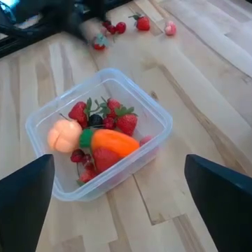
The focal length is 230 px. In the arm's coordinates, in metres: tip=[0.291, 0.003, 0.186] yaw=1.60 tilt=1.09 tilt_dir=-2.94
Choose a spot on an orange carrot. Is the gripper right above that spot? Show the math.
Orange carrot: at (112, 142)
Spot straight below the gripper: (168, 249)
Offset right in the picture ≈ -0.051 m
Offset up in the picture ≈ 0.131 m
Picture right, in the arm's axes = (cos(yaw), sin(yaw)) = (cos(1.60), sin(1.60)) = (-0.029, 1.000)
Picture up, in the arm's axes = (-sin(yaw), cos(yaw)) = (-1.000, -0.029)
Move = offset right * picture right + offset up * picture up = -0.051 * (-0.029, 1.000) + 0.131 * (-1.000, -0.029) = (-0.130, -0.055) m
Target = tip + move = (0.291, 0.003) + (-0.130, -0.055) = (0.161, -0.052) m
Length of the move = sqrt((-0.130)^2 + (-0.055)^2) = 0.141 m
Lined up (within 0.02 m)? 0.141 >= 0.02, so no
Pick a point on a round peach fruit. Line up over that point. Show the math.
Round peach fruit: at (63, 134)
Spot straight below the gripper: (168, 249)
Offset right in the picture ≈ -0.126 m
Offset up in the picture ≈ 0.153 m
Picture right, in the arm's axes = (cos(yaw), sin(yaw)) = (cos(1.60), sin(1.60)) = (-0.029, 1.000)
Picture up, in the arm's axes = (-sin(yaw), cos(yaw)) = (-1.000, -0.029)
Move = offset right * picture right + offset up * picture up = -0.126 * (-0.029, 1.000) + 0.153 * (-1.000, -0.029) = (-0.149, -0.130) m
Target = tip + move = (0.291, 0.003) + (-0.149, -0.130) = (0.142, -0.127) m
Length of the move = sqrt((-0.149)^2 + (-0.130)^2) = 0.198 m
Already lined up (within 0.02 m)? 0.198 >= 0.02, so no
